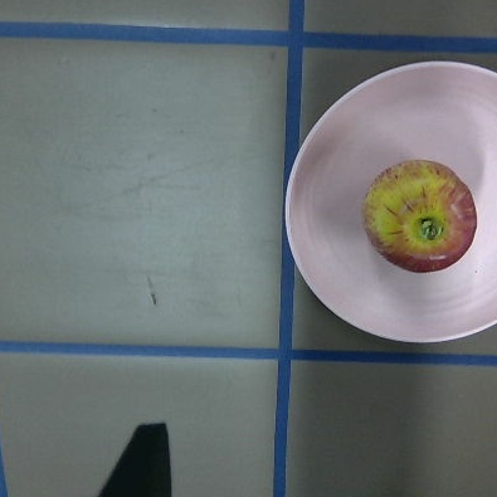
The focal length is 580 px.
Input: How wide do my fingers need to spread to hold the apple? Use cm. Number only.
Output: 6.9
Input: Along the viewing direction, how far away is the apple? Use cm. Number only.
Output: 35.3
